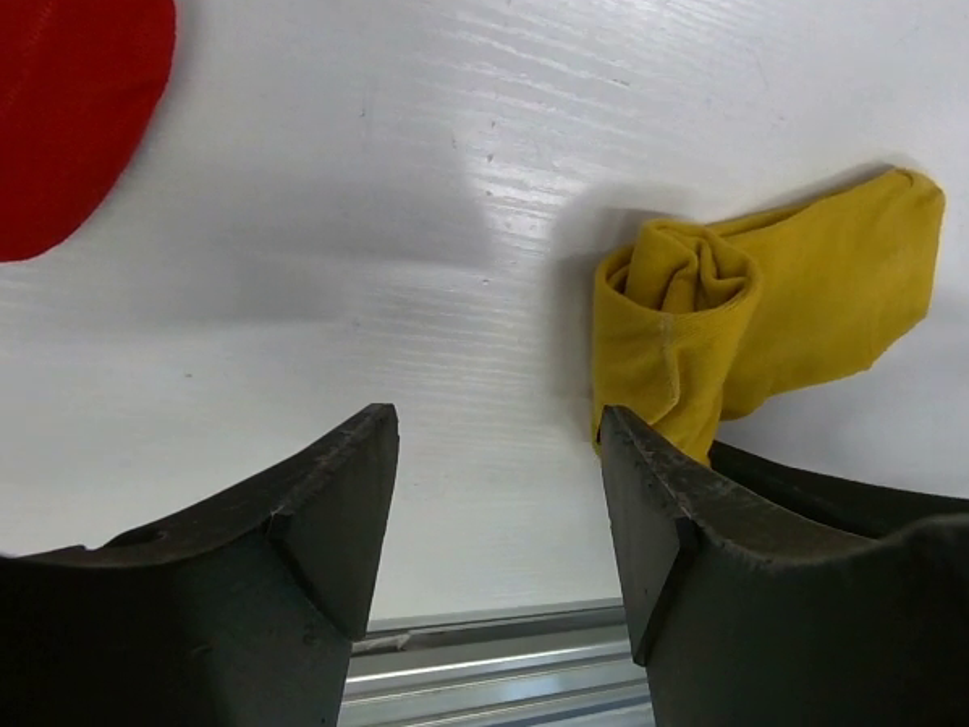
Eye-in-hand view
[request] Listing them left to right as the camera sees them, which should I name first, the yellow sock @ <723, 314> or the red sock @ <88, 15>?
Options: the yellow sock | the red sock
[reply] the red sock
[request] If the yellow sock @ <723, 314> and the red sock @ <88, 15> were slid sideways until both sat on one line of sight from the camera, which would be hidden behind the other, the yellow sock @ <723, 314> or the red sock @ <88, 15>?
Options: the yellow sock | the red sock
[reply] the yellow sock
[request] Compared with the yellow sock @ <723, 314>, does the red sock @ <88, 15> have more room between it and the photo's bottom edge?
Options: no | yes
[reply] yes
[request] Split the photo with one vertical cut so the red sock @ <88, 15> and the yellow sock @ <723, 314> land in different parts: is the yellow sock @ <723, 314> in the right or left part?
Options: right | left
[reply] right
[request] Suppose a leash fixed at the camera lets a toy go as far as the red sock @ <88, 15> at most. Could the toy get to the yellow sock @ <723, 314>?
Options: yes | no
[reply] no
